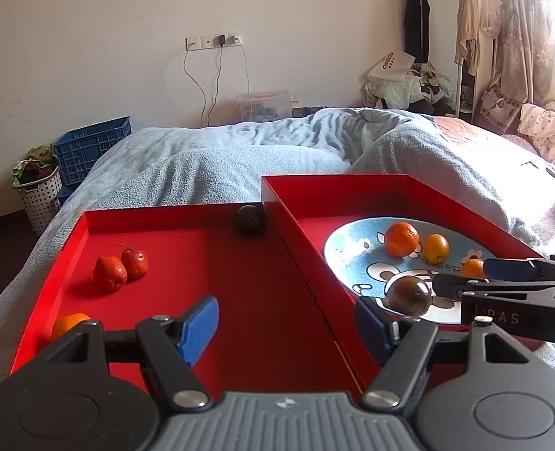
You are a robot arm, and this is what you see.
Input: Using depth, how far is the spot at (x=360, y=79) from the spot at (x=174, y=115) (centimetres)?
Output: ~134.2 cm
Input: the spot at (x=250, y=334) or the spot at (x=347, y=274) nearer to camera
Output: the spot at (x=250, y=334)
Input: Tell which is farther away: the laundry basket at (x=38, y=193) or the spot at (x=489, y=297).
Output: the laundry basket at (x=38, y=193)
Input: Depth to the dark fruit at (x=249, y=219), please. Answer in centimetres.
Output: ~39.3 cm
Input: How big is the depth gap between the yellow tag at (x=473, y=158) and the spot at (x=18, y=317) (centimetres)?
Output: I don't see any yellow tag in this image.
